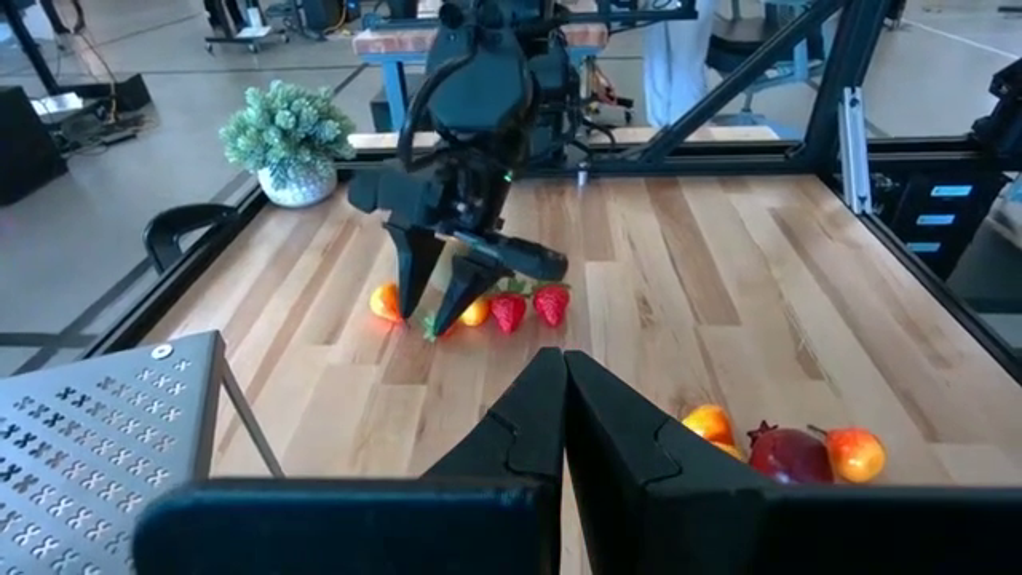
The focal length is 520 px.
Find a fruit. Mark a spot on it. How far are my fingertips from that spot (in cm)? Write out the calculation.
Where the fingertips would meet: at (562, 381), depth ≈ 11.0 cm
Fruit: at (789, 457), depth ≈ 30.5 cm
Forward = object depth − fingertip depth = 30.5 − 11.0 = 19.5 cm
Right of the fingertips ≈ 15.4 cm
Down from the fingertips ≈ 8.0 cm
Straight-line distance = √(forward² + right² + down²) = √(19.5² + 15.4² + 8.0²) = 26.1 cm
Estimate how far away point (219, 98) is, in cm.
425.4
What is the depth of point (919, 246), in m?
0.726
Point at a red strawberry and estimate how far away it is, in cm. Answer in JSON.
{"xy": [508, 305], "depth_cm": 45.7}
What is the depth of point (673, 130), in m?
0.674
